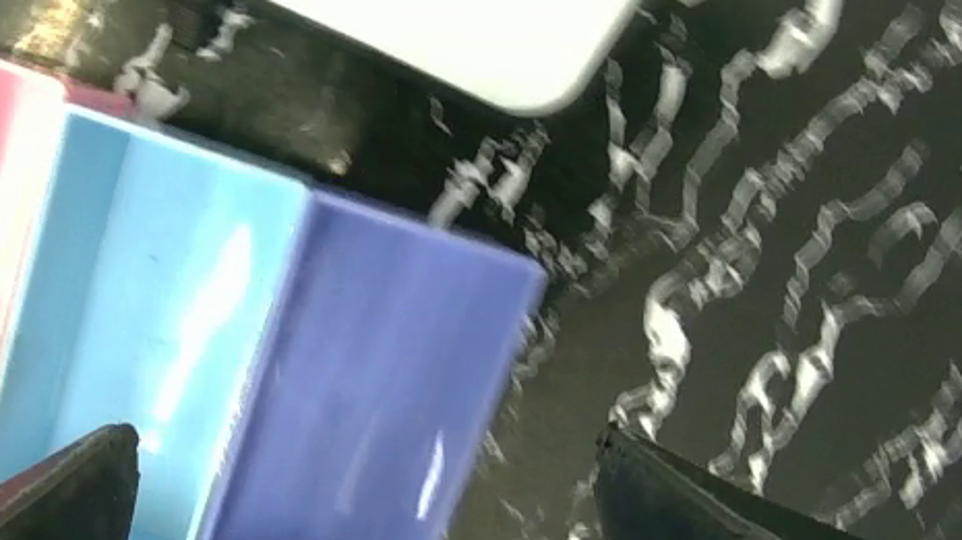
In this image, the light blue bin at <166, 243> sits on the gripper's left.
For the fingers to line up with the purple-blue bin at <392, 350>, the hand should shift 1.1 cm to the right.
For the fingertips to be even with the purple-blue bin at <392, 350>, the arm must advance 12.2 cm.
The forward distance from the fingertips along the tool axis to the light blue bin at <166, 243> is 14.7 cm.
